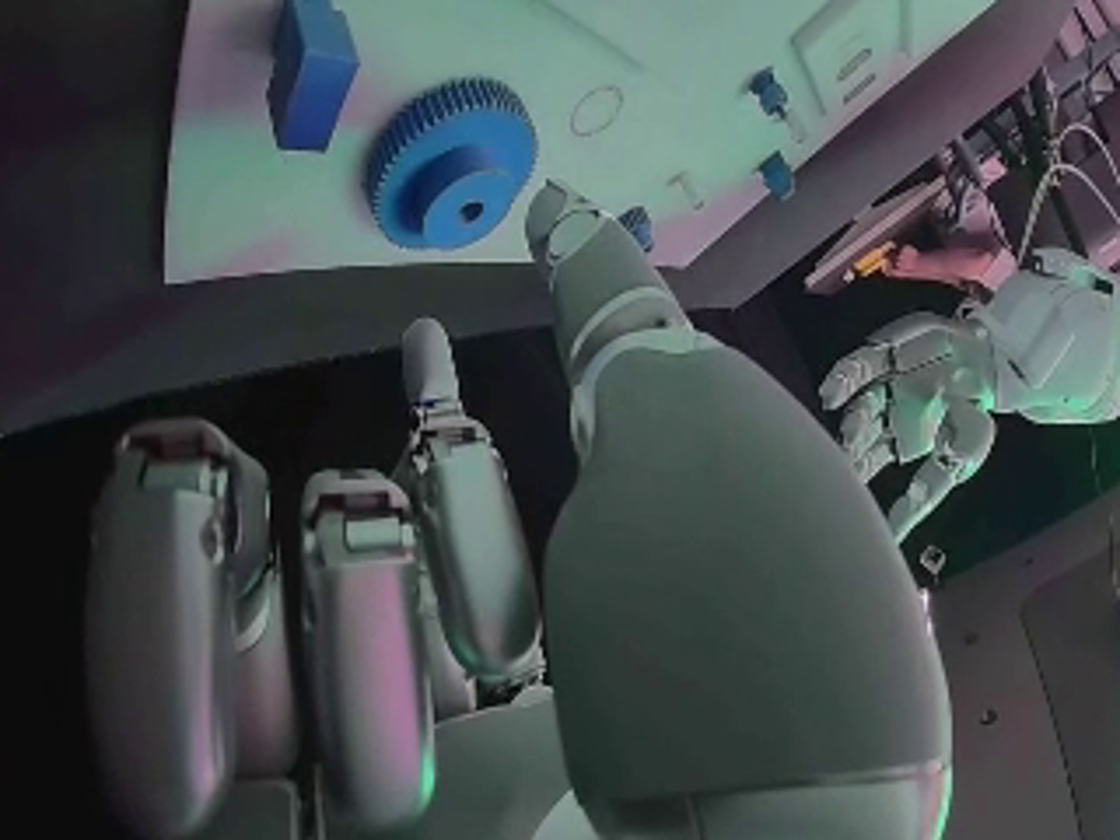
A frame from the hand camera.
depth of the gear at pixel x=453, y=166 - 13.5 centimetres
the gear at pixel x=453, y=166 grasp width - 5.6 centimetres
